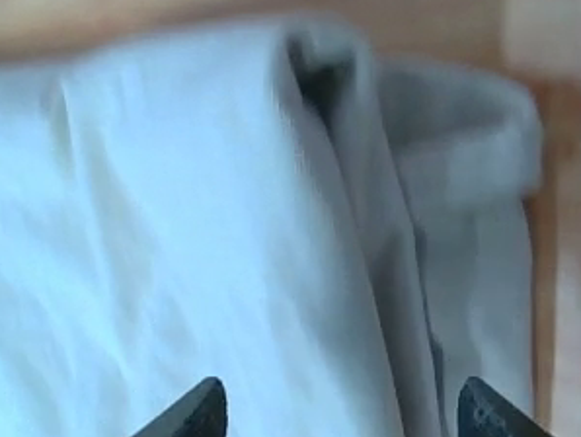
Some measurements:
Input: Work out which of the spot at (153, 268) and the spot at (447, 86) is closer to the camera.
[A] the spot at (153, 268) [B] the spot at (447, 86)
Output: B
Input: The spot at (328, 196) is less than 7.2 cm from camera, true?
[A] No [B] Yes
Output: A
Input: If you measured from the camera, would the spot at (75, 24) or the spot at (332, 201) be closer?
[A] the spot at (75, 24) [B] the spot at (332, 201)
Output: B
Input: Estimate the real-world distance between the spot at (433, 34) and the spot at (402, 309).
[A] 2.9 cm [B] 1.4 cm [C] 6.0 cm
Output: C
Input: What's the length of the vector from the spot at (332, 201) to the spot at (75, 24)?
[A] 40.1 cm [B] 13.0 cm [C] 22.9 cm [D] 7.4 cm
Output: B
